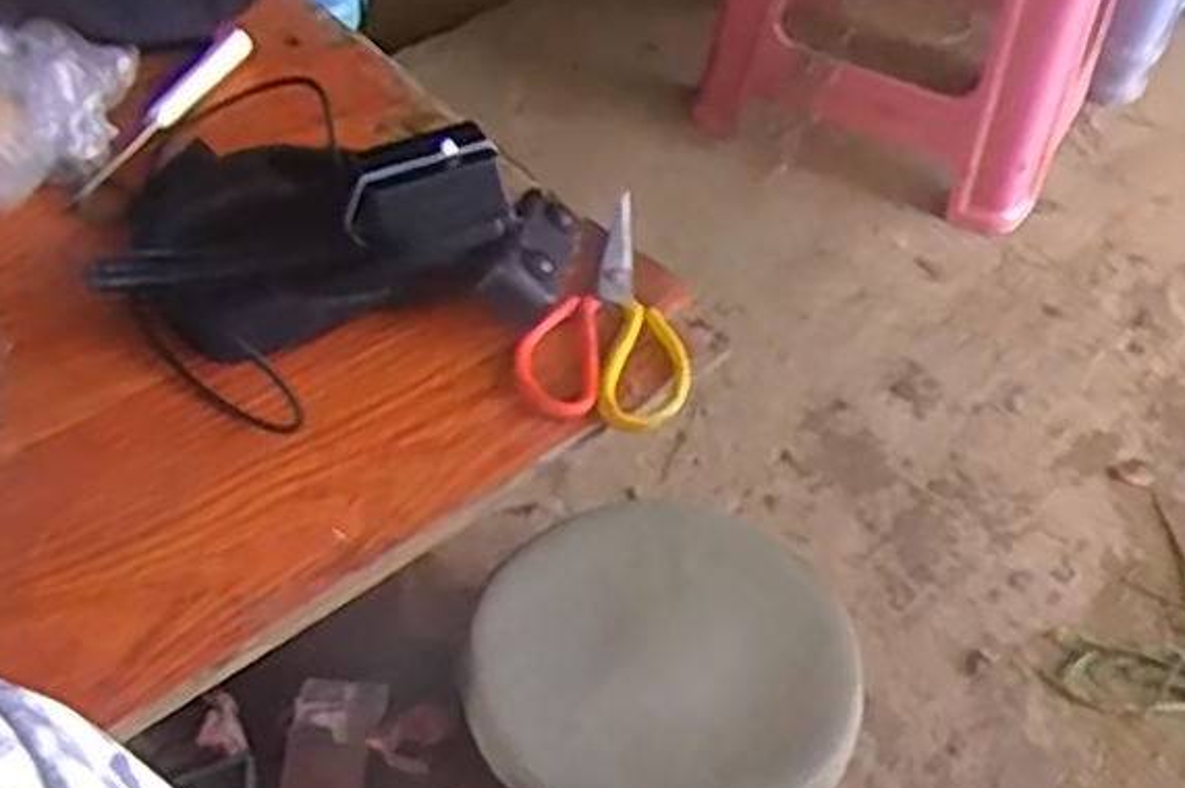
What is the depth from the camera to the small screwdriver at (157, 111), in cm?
83.1
